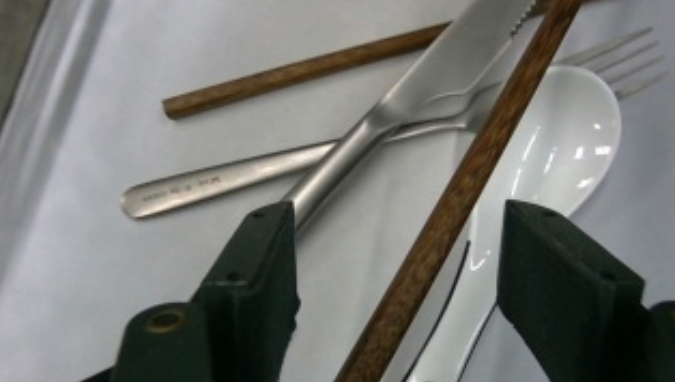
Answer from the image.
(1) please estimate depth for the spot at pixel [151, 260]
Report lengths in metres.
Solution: about 0.173 m
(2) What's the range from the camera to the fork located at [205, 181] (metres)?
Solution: about 0.175 m
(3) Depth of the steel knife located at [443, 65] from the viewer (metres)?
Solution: about 0.162 m
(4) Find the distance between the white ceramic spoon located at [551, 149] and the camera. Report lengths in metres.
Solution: about 0.153 m
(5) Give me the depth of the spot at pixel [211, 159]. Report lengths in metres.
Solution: about 0.178 m
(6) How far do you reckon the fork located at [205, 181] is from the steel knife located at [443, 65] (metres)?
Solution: about 0.096 m
